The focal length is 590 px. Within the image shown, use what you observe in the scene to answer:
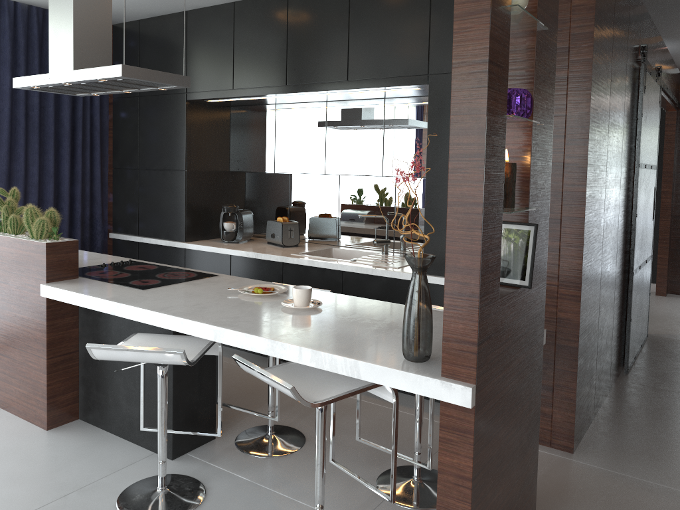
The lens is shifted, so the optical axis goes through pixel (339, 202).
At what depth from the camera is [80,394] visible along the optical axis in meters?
3.12

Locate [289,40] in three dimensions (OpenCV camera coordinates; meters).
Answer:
(-0.34, -1.09, 3.95)

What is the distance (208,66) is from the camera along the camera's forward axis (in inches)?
173

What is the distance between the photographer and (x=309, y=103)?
14.7 feet

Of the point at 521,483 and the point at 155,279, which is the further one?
the point at 155,279

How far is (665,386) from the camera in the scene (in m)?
3.84

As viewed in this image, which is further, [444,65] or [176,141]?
[176,141]

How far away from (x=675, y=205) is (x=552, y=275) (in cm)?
480

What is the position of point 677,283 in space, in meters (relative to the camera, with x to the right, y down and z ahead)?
(3.90, 0.94, 6.79)

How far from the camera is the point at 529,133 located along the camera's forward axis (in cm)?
202

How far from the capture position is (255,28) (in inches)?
162

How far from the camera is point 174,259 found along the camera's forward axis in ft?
15.3

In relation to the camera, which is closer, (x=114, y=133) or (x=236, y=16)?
(x=236, y=16)

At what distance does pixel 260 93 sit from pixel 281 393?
201 centimetres

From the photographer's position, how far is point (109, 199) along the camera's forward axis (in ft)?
16.9

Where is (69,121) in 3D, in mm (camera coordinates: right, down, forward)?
(-2192, -660, 4750)

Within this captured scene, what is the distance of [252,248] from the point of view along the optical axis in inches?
171

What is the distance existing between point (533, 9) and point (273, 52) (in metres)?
2.35

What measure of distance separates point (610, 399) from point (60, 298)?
319 centimetres

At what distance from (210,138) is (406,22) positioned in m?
2.02

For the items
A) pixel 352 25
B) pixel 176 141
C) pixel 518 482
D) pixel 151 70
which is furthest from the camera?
pixel 176 141

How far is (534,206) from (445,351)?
0.67 meters

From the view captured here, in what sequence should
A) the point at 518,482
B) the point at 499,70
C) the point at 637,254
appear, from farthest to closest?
1. the point at 637,254
2. the point at 518,482
3. the point at 499,70
